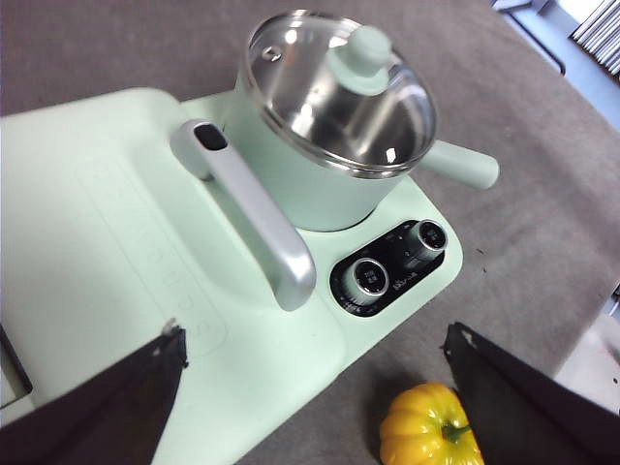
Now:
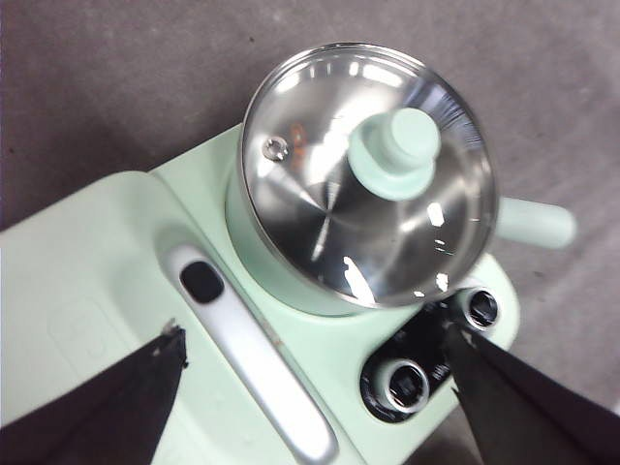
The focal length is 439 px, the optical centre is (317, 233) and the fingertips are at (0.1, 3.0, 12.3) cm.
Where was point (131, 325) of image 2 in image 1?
[144, 182]
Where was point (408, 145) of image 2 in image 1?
[371, 42]
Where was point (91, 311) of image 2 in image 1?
[112, 167]
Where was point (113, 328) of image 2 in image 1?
[129, 181]
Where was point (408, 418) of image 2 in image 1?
[372, 314]
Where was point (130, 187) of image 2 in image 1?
[150, 97]
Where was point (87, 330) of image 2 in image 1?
[108, 179]
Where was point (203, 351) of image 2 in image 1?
[202, 212]
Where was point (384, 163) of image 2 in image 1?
[353, 65]
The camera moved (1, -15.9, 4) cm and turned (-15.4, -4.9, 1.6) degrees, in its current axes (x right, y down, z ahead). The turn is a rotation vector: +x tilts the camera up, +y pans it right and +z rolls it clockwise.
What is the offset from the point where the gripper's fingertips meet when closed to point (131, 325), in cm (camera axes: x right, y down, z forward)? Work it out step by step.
Same point in image 1: (144, 182)
Lens distortion: small
Corrected for the turn = (144, 182) rotated by (15.4, 4.9, -1.6) degrees = (173, 64)
Shift in y = 64 - 325 = -261 px
Pixels from centre = 64 - 233 = -169 px
Depth = (focal length · move down - pixels from centre · move ahead) / shift = (439 · (-15.9) - (-169) · 4) / (-261) = (-6980.1 - (-676)) / (-261) = -6304.1 / (-261) = 24.2 cm
Right of the camera = (x - centre x) · depth / focal length = (131 - 317) · 24.2 / 439 = -10.3 cm
Down from the camera = (y - centre y) · depth / focal length = (325 - 233) · 24.2 / 439 = 5.1 cm
From the fingertips = (right, down, depth) - fingertips = (-10.3, 5.1, 24.2) - (0.1, 3.0, 12.3) = (-10.4, 2.1, 11.9) cm
Would closing now pinch that exact spot? no
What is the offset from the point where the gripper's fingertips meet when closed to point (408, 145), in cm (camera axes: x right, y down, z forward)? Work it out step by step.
Same point in image 1: (371, 42)
Lens distortion: small
Corrected for the turn = (371, 42) rotated by (15.4, 4.9, -1.6) degrees = (415, -129)
Shift in y = -129 - 145 = -274 px
Pixels from centre = -129 - 233 = -362 px
Depth = (focal length · move down - pixels from centre · move ahead) / shift = (439 · (-15.9) - (-362) · 4) / (-274) = (-6980.1 - (-1448)) / (-274) = -5532.1 / (-274) = 20.2 cm
Right of the camera = (x - centre x) · depth / focal length = (408 - 317) · 20.2 / 439 = 4.2 cm
Down from the camera = (y - centre y) · depth / focal length = (145 - 233) · 20.2 / 439 = -4.0 cm
From the fingertips = (right, down, depth) - fingertips = (4.2, -4.0, 20.2) - (0.1, 3.0, 12.3) = (4.1, -7.0, 7.9) cm
Would closing now pinch that exact spot? no
